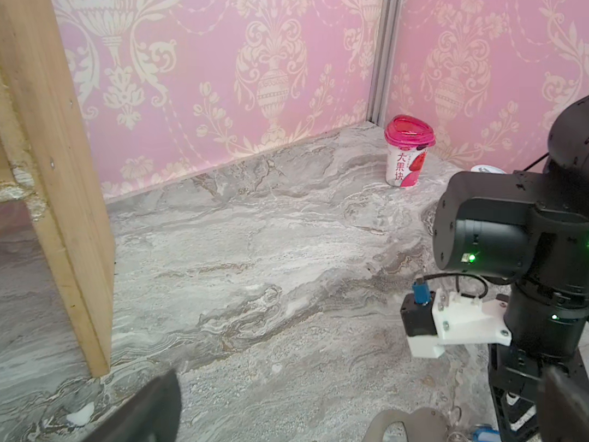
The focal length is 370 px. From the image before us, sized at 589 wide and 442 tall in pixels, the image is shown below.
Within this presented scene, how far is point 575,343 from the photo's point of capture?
0.816 feet

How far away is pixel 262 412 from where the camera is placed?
38.9 centimetres

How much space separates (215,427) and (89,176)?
0.939ft

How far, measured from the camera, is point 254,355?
436mm

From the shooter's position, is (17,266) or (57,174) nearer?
(57,174)

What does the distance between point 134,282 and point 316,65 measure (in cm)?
54.7

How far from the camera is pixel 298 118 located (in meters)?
0.843

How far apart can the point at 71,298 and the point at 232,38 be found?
482 millimetres

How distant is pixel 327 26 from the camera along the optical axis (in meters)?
0.763

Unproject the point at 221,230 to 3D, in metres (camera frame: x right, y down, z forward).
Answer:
(-0.106, 0.011, 0.598)

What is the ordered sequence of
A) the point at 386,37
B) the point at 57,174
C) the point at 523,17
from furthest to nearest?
the point at 386,37 → the point at 523,17 → the point at 57,174

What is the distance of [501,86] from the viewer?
0.690 meters

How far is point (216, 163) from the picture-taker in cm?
75.7

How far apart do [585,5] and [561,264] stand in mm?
584

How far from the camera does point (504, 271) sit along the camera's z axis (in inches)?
9.28

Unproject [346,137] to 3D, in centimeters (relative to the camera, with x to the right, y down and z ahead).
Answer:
(12.7, -18.7, 85.7)

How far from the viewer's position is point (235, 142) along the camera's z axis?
0.776 m

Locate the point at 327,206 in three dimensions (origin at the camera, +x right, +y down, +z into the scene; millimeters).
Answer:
(62, -25, 646)

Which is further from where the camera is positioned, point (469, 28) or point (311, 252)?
point (469, 28)

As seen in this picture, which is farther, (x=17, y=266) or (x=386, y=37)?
(x=386, y=37)

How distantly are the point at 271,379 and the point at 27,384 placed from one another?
0.757 ft

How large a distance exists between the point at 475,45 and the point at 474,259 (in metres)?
0.660

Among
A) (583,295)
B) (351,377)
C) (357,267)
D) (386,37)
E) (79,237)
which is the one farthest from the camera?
(386,37)
